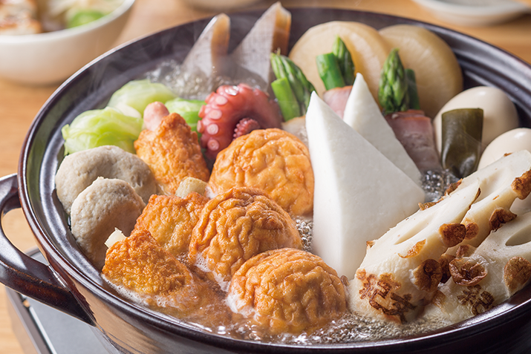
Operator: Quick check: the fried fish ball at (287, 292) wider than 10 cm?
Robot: no
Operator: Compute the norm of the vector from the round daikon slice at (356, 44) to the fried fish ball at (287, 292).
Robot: I'd say 18.0 cm.
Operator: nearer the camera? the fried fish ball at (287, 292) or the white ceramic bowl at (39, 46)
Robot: It looks like the fried fish ball is nearer.
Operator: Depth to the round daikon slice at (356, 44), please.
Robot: Its depth is about 50.6 cm.
